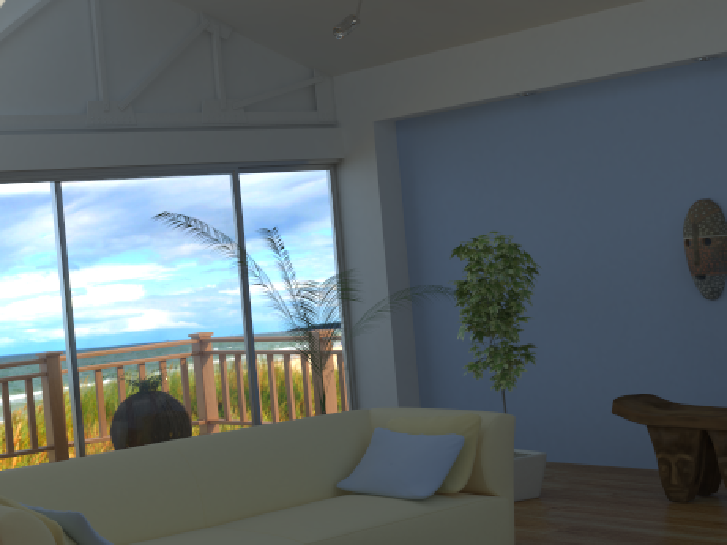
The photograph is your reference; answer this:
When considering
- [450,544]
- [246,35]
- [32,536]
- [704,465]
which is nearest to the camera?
[32,536]

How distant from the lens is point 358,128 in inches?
367

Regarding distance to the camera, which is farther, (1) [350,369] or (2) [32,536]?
(1) [350,369]

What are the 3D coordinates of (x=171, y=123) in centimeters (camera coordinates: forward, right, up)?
(855, -118, 92)

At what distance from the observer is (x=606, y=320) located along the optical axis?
8.23 m

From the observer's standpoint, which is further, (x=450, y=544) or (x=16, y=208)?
(x=16, y=208)

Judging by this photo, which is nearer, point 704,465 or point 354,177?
point 704,465

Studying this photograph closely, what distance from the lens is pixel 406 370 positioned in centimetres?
931

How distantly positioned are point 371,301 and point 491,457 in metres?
3.63

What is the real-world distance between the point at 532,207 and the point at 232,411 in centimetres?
223

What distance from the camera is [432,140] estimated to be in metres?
9.11

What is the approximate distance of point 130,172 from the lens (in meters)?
8.33

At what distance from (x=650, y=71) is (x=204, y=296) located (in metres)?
2.94

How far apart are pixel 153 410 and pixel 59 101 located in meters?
1.94

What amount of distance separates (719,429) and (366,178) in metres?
3.26

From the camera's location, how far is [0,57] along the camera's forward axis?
7826 millimetres

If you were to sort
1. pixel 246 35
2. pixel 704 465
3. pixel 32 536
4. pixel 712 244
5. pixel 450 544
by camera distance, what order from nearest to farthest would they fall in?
pixel 32 536
pixel 450 544
pixel 704 465
pixel 712 244
pixel 246 35

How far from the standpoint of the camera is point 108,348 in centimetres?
819

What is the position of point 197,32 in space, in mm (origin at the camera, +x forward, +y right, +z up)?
(8708, -1035, 1506)

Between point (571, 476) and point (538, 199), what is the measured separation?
166 centimetres

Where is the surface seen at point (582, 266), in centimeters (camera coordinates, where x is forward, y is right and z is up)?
(832, 125, 3)

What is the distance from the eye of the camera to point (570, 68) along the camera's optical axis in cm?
803

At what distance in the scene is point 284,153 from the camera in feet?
29.8
